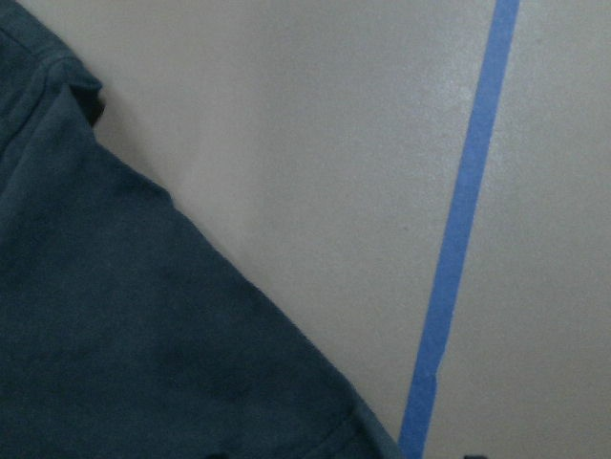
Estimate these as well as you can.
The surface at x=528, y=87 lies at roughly 0.190 metres from the camera.
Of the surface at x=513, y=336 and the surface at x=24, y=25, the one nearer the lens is the surface at x=513, y=336.
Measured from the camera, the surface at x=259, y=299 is 0.180 metres away.
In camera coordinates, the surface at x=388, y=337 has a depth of 0.175 metres.
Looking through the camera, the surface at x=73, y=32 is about 0.216 metres away.
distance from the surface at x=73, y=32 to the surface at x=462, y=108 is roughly 0.189 metres
